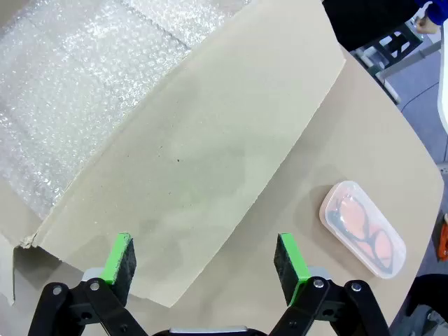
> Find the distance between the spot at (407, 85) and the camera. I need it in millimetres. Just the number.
1606
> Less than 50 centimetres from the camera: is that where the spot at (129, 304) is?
Yes
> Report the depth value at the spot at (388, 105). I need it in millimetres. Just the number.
333
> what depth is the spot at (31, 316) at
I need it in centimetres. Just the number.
18.4
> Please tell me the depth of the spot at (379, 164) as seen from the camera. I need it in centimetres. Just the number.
31.2
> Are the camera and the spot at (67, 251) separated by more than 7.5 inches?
No
